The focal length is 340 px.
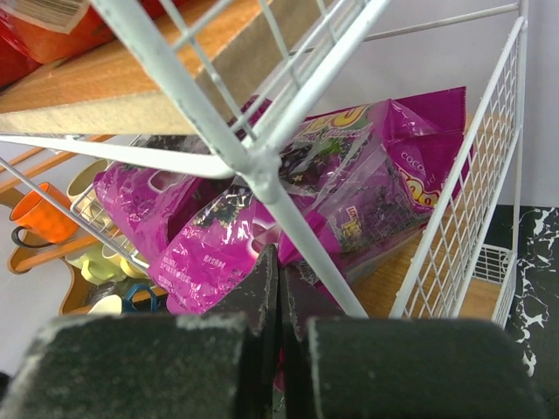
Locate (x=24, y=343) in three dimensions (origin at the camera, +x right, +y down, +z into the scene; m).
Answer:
(-0.587, 0.296, 0.769)

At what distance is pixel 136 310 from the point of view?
0.538 metres

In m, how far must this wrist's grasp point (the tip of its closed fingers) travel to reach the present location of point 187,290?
0.061

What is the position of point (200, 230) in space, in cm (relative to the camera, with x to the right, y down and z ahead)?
(-4.4, 0.9, 18.3)

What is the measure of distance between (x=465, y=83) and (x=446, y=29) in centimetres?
6.1

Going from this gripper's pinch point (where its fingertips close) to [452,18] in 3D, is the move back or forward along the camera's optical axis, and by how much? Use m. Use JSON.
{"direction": "forward", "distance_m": 0.149}

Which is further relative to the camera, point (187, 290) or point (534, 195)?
point (534, 195)

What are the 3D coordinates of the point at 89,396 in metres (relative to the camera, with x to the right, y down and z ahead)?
(-0.017, 0.016, 0.030)

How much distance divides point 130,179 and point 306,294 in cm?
22.8

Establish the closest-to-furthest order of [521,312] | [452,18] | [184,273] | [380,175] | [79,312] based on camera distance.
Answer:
[184,273] < [380,175] < [452,18] < [521,312] < [79,312]

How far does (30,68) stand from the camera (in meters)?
0.168

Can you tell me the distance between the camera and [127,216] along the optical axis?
26.2 cm

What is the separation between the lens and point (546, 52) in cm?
30.1

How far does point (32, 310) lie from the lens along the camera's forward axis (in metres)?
0.778

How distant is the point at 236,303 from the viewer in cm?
8.7

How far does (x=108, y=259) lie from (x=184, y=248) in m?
0.505

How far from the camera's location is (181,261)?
18.5 centimetres

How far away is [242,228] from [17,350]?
879 millimetres

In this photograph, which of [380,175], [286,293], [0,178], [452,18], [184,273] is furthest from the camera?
[0,178]

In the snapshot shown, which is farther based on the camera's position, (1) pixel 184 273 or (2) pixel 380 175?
(2) pixel 380 175

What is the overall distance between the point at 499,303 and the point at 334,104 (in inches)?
11.76

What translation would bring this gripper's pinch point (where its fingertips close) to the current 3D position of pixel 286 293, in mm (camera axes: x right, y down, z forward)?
(3, 3, -54)

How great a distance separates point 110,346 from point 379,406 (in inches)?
1.00

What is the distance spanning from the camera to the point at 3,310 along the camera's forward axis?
0.735m

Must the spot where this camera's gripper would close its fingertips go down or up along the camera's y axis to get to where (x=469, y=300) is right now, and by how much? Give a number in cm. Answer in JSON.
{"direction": "down", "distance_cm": 8.1}

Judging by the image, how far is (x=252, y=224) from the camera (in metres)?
0.164
